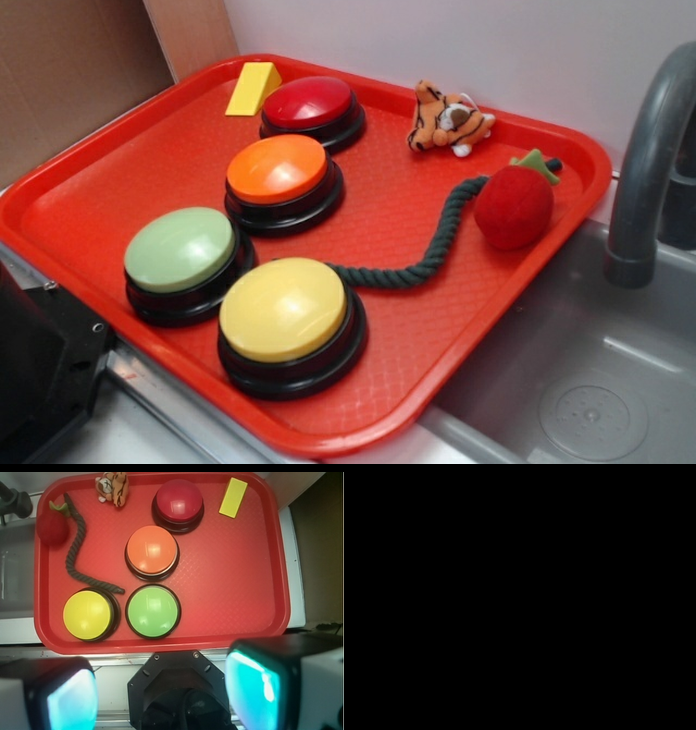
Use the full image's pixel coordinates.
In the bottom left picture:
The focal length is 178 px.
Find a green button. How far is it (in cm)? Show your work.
Position in the image: (153, 611)
Opposite edges: (126, 611), (180, 611)
Size in the image = 180 − 126 = 54 px
True size ≈ 7.8 cm
Distance = focal length × true size ÷ size in the image = 178 × 7.8 ÷ 54 = 25.7 cm
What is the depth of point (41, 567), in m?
0.277
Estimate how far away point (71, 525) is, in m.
0.290
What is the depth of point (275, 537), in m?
0.290
